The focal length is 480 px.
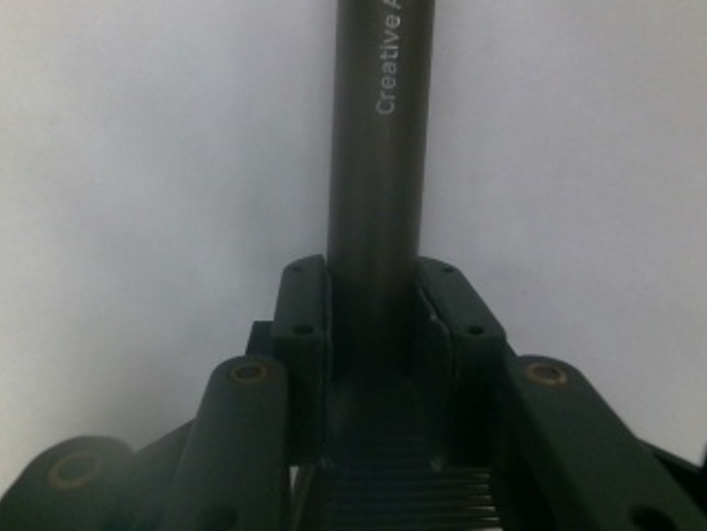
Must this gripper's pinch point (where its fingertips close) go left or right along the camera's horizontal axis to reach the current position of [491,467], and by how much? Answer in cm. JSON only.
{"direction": "right", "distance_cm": 1.9}

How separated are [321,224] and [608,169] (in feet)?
0.211

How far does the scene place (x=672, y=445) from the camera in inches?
4.50

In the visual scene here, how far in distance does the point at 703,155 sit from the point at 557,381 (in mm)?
76

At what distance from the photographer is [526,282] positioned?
11.1 cm

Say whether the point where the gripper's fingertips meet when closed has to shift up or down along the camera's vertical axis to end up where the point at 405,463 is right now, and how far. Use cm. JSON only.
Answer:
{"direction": "down", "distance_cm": 2.8}

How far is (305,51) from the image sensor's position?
0.106 m

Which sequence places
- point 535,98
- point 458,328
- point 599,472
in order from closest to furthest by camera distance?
point 599,472 < point 458,328 < point 535,98

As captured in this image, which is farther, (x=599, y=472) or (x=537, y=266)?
(x=537, y=266)

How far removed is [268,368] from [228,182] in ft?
0.187

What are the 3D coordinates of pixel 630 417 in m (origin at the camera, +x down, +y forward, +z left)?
(0.035, 0.114, -0.063)

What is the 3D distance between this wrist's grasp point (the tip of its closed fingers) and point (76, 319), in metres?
0.070

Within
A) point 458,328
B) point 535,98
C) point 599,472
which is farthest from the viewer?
point 535,98

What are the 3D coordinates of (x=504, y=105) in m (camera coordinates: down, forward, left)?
(-0.035, 0.107, -0.033)

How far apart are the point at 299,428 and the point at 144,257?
64 millimetres

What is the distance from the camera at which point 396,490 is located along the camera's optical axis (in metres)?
0.082

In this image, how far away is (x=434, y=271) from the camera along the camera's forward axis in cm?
8.6

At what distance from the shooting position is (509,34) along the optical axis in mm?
106

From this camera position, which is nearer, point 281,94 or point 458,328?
point 458,328

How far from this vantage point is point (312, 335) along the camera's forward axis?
6.8 cm

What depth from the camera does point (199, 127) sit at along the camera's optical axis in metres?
0.108

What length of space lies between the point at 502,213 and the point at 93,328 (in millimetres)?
100

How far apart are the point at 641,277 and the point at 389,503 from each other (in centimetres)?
7.5

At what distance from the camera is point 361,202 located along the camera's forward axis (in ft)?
0.260

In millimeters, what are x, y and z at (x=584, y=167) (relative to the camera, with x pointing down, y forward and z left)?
(-22, 108, -51)

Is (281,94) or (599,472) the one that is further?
(281,94)

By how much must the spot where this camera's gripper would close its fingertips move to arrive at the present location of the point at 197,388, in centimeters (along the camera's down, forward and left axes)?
(2.3, 0.2, 4.0)
